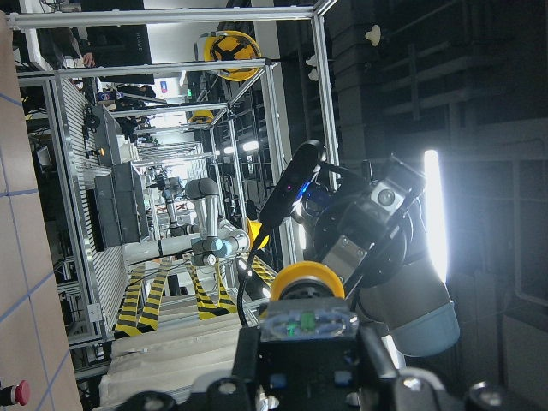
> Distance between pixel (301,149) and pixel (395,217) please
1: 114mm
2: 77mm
1: 114mm
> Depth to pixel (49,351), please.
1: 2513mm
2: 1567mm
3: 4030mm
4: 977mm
4: 977mm
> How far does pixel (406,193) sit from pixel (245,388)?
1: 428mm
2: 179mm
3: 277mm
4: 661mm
2: 179mm
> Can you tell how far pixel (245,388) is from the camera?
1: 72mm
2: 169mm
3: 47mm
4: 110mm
4: 110mm
